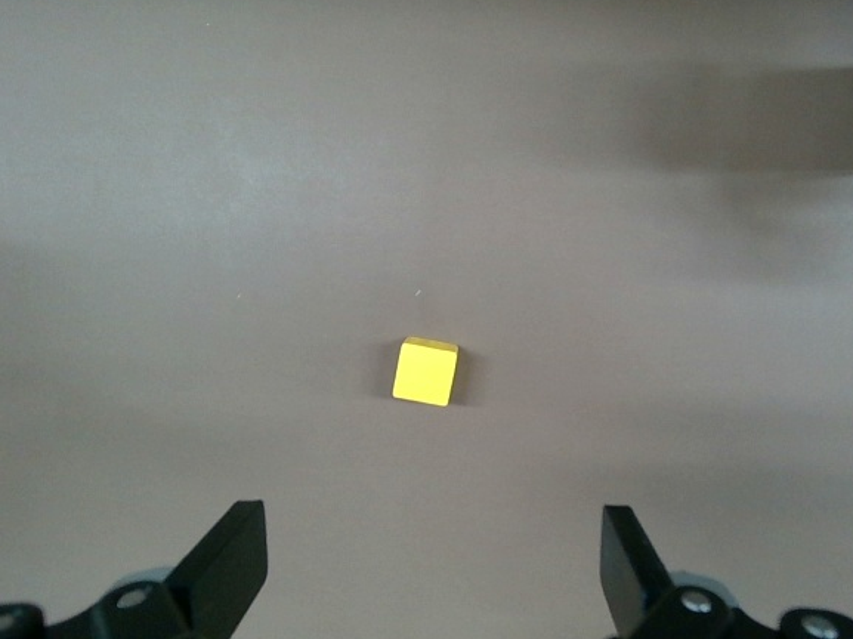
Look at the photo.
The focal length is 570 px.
Input: Is the gripper going to be short of the block at (425,361) even after moving 60 cm in the direction it points? Answer yes or no.
Output: no
Input: which way to nudge the arm for the block at (425,361), left or right
Output: left
